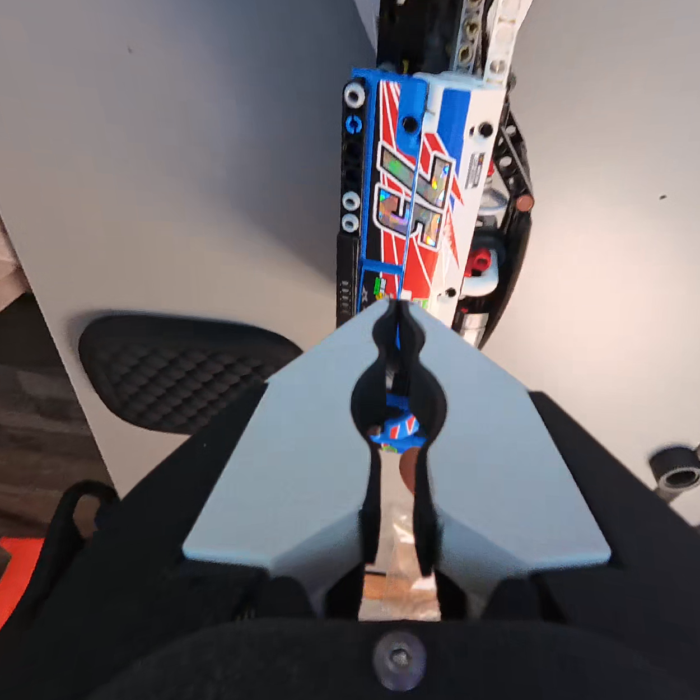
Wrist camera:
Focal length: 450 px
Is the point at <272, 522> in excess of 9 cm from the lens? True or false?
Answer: false
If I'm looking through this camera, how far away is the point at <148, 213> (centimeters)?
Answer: Approximately 31.1 cm.
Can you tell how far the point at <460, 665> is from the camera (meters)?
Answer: The camera is 0.049 m from the point at <460, 665>.
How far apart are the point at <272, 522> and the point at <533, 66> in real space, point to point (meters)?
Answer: It's about 0.252 m.
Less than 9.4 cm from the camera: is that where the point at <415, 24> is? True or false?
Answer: false
